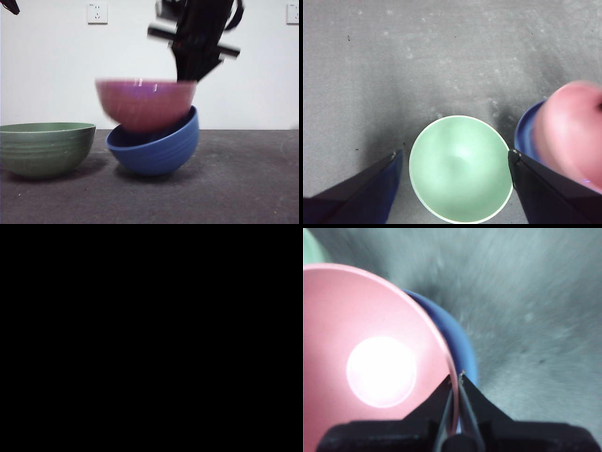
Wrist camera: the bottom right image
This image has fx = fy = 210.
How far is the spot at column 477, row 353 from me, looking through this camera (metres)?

0.257 m

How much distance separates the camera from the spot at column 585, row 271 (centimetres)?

25.3 cm

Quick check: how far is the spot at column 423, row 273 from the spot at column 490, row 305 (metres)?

0.092 m

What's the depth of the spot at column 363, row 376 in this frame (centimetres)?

17.9 cm

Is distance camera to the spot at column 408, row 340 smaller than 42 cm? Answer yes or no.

yes

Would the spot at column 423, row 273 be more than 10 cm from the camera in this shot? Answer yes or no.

yes

